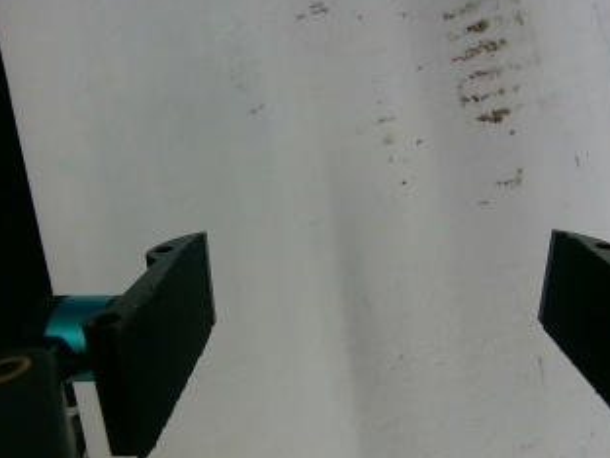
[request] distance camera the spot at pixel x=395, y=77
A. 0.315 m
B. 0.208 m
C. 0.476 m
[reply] B
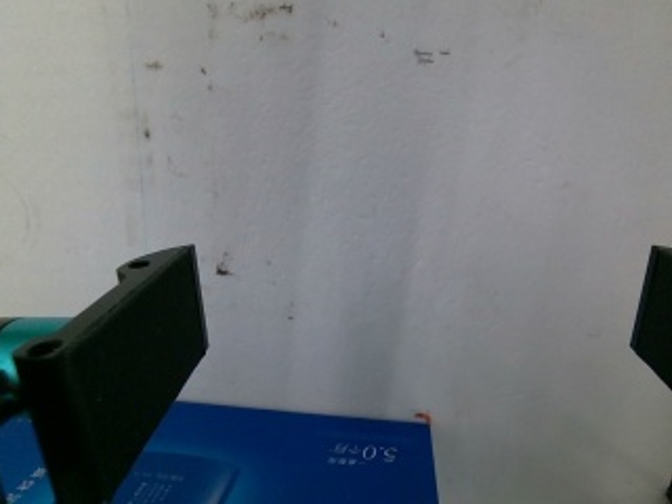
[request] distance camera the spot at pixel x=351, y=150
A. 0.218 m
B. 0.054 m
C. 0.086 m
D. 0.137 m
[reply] A
